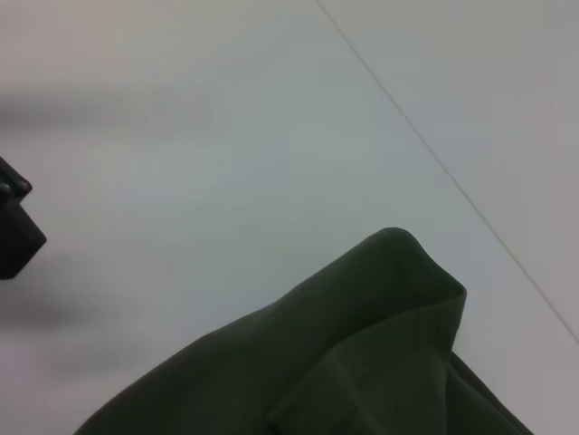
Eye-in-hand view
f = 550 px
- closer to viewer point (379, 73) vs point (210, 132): Point (210, 132)
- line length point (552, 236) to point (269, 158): 24.1 cm
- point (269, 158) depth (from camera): 42.5 cm
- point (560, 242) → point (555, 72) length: 33.1 cm
